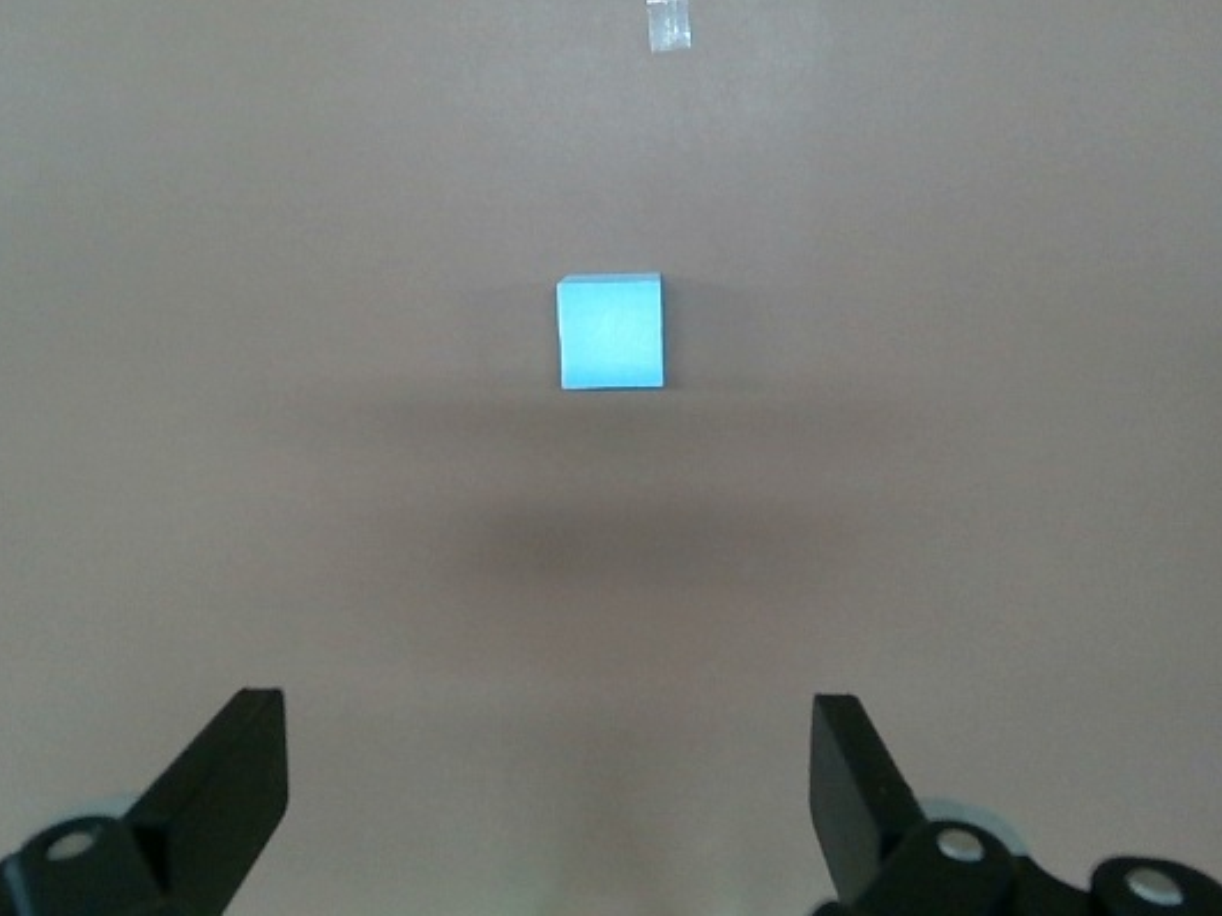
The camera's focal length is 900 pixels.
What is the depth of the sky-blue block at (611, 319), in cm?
54.6
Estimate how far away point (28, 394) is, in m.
0.59
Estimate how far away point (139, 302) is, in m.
0.57
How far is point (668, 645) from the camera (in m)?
0.60
